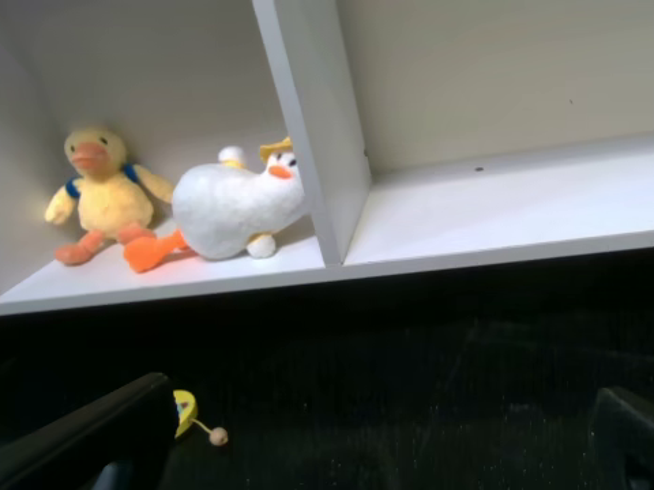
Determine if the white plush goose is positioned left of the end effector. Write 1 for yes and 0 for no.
1
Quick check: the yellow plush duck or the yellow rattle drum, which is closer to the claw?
The yellow rattle drum
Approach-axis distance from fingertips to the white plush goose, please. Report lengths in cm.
23.6 centimetres
